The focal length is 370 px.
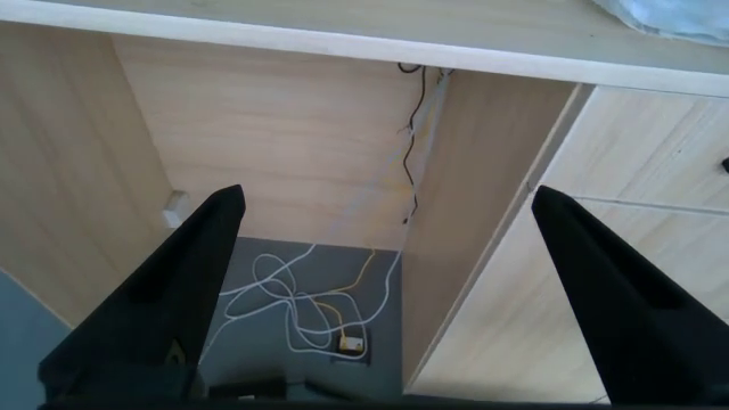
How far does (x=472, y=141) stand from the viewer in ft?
2.103

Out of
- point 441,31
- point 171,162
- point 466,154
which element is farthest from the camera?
point 171,162

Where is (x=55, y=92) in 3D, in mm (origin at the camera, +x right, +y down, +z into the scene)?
(-540, -207, 665)

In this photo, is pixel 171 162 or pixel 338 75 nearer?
pixel 338 75

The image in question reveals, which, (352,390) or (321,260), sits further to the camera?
(321,260)

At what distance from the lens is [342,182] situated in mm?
1096

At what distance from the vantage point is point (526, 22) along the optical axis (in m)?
0.323

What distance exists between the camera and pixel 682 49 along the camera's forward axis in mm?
312

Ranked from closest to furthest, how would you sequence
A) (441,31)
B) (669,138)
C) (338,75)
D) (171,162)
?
(441,31), (669,138), (338,75), (171,162)

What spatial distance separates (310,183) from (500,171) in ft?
2.233

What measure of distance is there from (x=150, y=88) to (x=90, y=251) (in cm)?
38.2

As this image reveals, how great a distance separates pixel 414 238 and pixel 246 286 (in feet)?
1.784

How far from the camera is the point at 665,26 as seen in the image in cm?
33.7

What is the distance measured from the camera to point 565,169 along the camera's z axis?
0.404 metres

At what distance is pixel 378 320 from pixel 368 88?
0.680 meters

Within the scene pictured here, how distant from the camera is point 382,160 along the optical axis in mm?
1025

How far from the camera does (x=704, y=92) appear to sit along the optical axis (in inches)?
11.72

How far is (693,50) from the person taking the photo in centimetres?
31.2

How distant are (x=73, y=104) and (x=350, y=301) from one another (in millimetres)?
840

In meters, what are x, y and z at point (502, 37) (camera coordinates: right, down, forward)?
(0.101, -0.133, 0.294)

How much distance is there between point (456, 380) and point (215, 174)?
0.829 m

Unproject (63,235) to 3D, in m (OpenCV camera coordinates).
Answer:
(-0.564, 0.041, 0.712)

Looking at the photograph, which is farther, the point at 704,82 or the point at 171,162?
the point at 171,162
